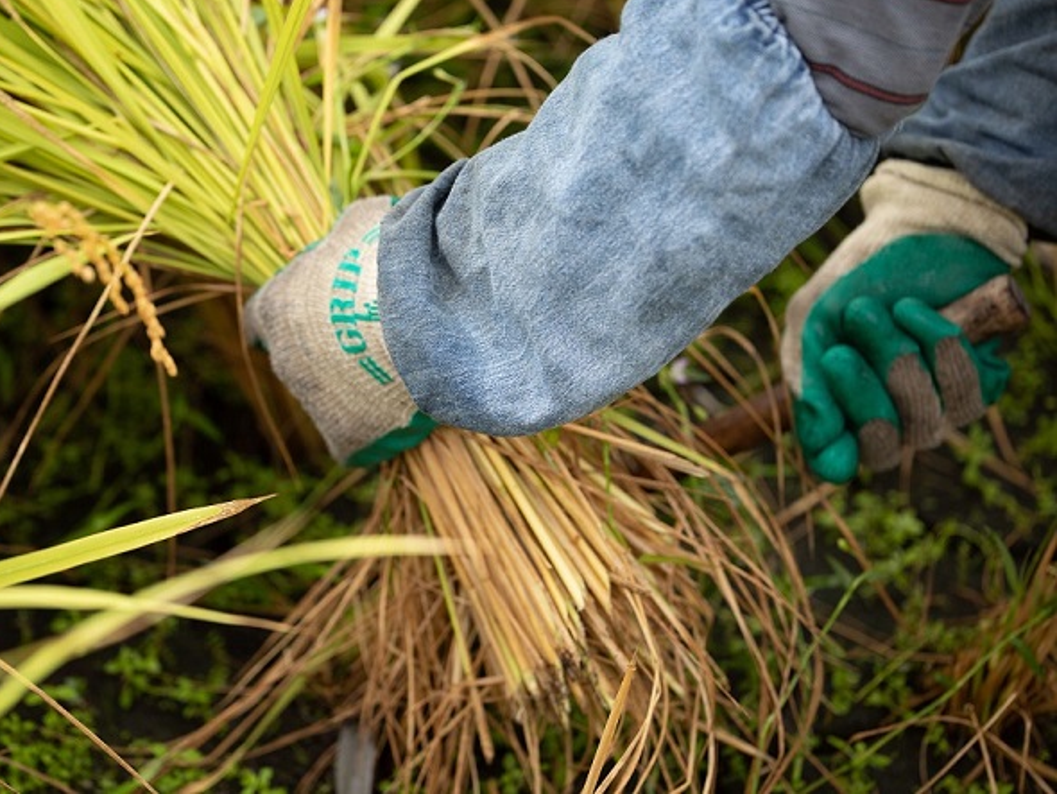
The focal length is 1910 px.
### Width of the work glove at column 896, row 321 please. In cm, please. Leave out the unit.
10

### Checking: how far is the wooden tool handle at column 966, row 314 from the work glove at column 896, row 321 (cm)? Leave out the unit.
3

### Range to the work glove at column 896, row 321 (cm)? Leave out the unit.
87

